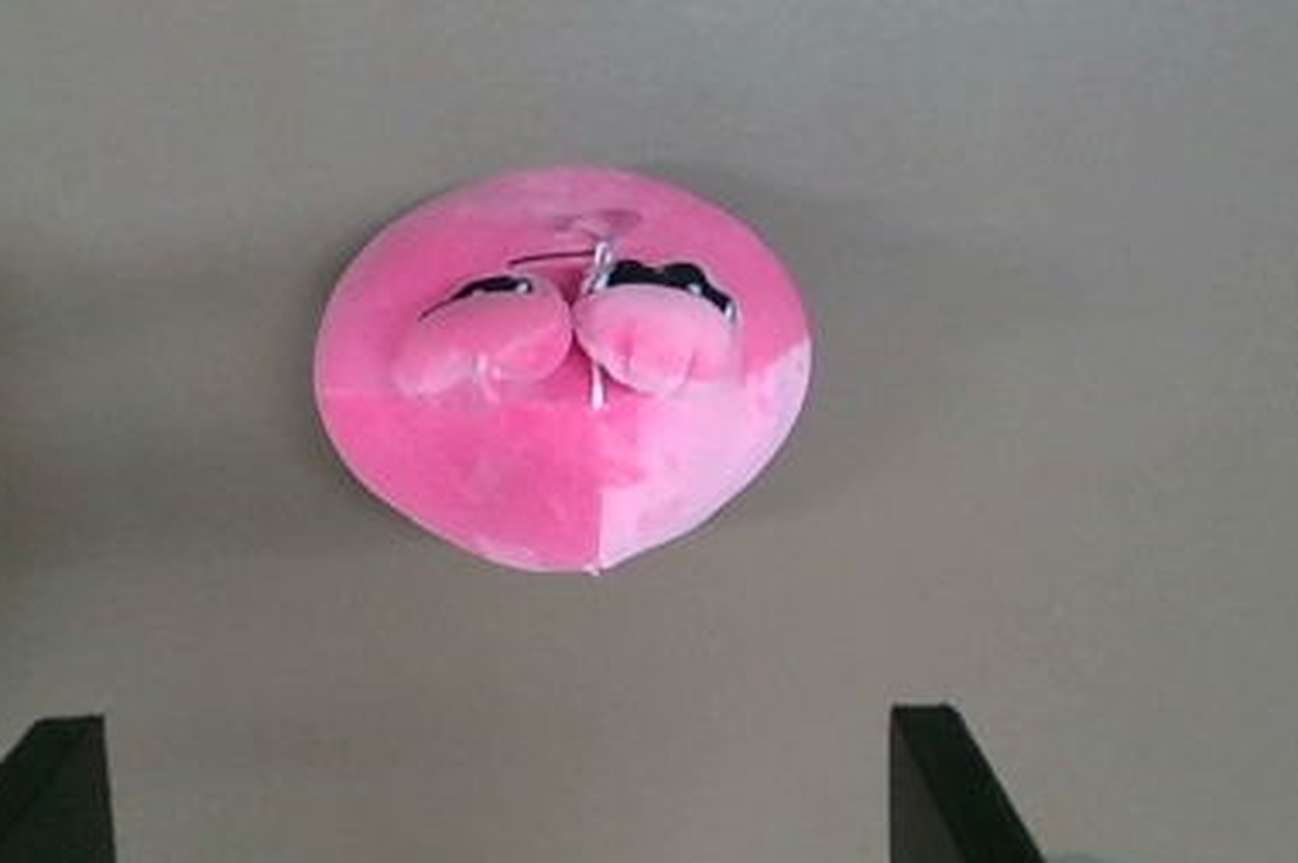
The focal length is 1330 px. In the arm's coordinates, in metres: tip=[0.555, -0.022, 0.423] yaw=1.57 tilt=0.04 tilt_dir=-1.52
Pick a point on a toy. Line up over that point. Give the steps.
Toy: at (563, 357)
Where the gripper would land: (579, 345)
Error right in the picture ≈ -0.006 m
Error up in the picture ≈ -0.005 m
Picture right, in the arm's axes = (cos(yaw), sin(yaw)) = (cos(1.57), sin(1.57)) = (0.001, 1.000)
Picture up, in the arm's axes = (-sin(yaw), cos(yaw)) = (-1.000, 0.001)
Move = error right * picture right + error up * picture up = -0.006 * (0.001, 1.000) + (-0.005) * (-1.000, 0.001) = (0.005, -0.006) m
Target = tip + move = (0.555, -0.022) + (0.005, -0.006) = (0.560, -0.028) m
Length of the move = sqrt(0.005^2 + (-0.006)^2) = 0.008 m
Already lined up (within 0.02 m)? 0.008 < 0.02, so yes
